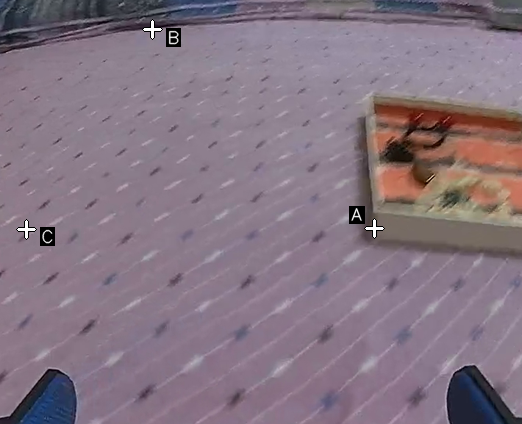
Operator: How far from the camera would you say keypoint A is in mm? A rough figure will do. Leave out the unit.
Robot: 351
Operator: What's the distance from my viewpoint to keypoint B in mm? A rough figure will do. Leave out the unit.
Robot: 1000
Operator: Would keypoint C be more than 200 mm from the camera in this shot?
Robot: yes
